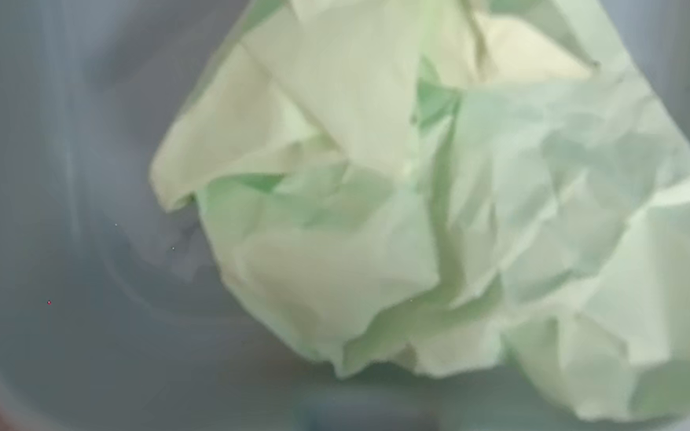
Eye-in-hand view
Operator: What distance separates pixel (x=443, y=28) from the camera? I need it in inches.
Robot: 2.6 inches
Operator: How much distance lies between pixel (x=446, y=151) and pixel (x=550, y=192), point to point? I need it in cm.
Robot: 1.5 centimetres
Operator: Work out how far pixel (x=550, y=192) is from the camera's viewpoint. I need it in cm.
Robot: 7.2 centimetres
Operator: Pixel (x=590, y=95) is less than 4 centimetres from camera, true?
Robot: No
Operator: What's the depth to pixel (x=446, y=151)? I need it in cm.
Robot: 7.1 centimetres
